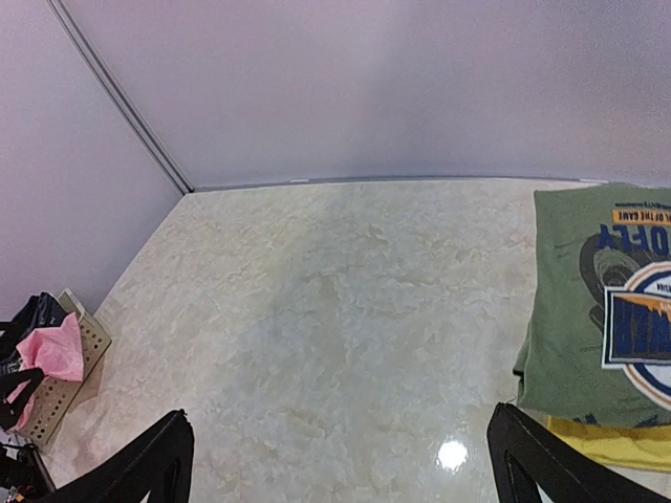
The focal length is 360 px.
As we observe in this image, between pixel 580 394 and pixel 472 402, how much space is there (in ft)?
0.376

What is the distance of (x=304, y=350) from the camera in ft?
1.335

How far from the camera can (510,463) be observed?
0.261 ft

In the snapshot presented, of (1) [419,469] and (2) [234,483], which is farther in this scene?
(2) [234,483]

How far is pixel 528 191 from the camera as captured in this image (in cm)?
43.0

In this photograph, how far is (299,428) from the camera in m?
0.340

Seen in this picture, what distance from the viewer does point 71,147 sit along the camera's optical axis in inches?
25.11

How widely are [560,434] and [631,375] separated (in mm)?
75

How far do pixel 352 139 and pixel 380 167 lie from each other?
0.064m

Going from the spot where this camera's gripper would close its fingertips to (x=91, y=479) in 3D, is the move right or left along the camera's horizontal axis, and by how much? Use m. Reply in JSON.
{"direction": "left", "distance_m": 0.054}

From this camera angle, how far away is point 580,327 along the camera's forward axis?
0.219 metres

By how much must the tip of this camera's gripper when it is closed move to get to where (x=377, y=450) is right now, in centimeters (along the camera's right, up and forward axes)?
(3.6, -13.2, 20.2)

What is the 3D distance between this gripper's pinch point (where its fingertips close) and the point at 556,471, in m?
0.059

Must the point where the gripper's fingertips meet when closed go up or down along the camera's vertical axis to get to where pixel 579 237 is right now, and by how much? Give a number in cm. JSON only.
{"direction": "up", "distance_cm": 6.4}

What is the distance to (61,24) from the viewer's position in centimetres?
54.5

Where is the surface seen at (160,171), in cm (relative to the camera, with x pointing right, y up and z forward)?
(-46.5, 20.8, 85.2)

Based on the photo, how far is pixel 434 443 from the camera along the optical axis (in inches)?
11.01

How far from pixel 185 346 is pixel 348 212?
0.323m

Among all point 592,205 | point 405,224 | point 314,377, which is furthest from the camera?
point 405,224

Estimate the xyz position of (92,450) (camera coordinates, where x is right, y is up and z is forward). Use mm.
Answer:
(-384, -314, 409)

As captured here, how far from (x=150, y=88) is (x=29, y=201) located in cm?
36.8

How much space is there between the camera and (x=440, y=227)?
1.486 ft

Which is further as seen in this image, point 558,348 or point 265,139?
point 265,139

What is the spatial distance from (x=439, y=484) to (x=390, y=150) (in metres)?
0.458

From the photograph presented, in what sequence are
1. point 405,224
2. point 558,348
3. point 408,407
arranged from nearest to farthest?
point 558,348 → point 408,407 → point 405,224

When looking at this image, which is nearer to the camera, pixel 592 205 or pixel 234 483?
pixel 592 205

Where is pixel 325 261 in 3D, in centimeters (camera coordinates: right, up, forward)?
(-1.6, -1.5, 49.4)
